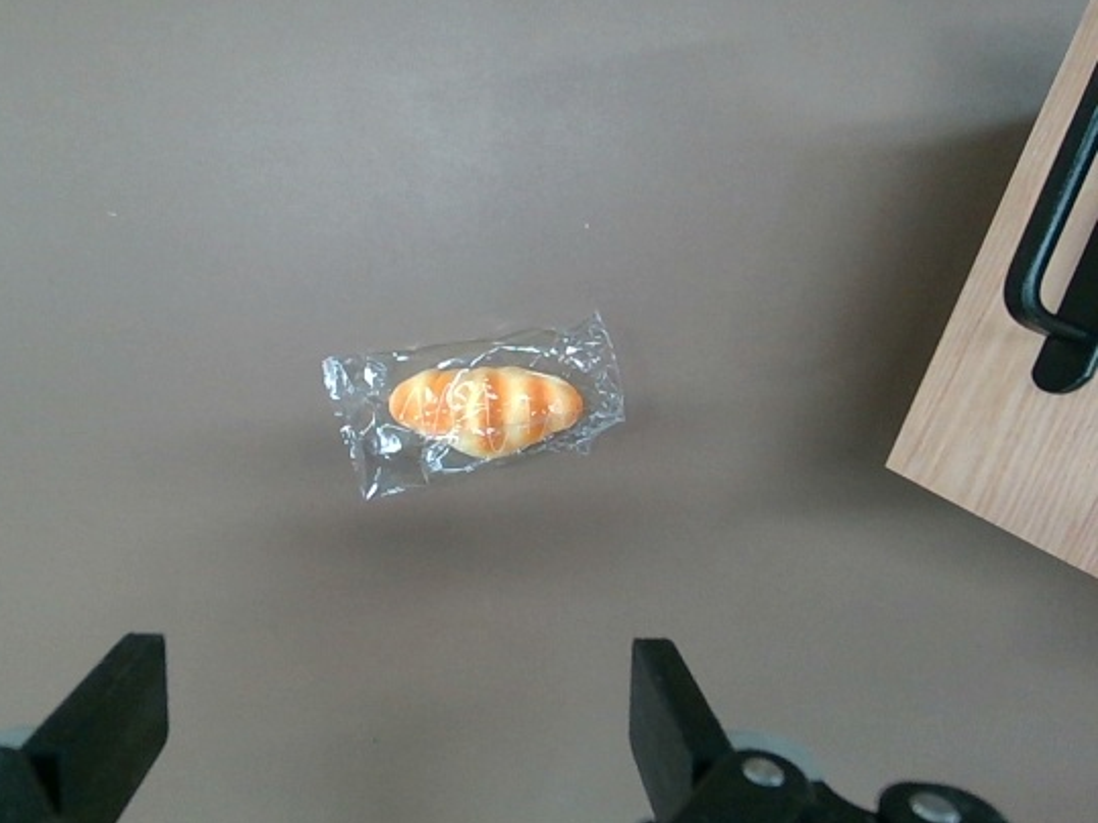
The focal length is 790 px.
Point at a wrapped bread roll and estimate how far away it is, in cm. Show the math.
Position in the image: (485, 410)
Opposite edges: (390, 413), (583, 413)
Apparent size = 583 - 390 = 193 px
True size ≈ 13.4 cm
Distance = focal length * true size / apparent size = 790 * 13.4 / 193 = 54.8 cm
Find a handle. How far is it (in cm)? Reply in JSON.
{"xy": [1031, 261], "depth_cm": 30.6}
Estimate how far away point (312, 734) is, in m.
0.59
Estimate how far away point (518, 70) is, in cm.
53.7
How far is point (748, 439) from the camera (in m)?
0.56
